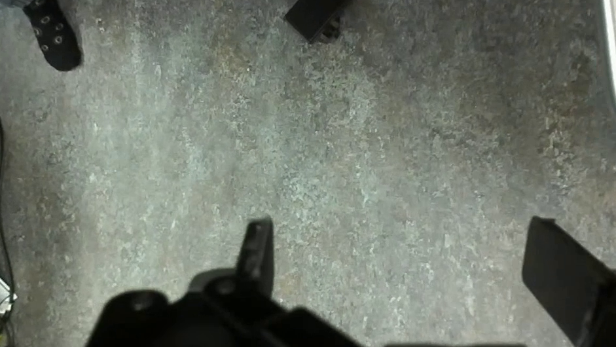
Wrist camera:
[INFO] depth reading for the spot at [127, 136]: 104.7 centimeters
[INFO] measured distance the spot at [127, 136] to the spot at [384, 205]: 57.5 centimeters
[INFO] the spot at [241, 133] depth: 97.6 centimeters
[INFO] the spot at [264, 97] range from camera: 96.0 centimeters
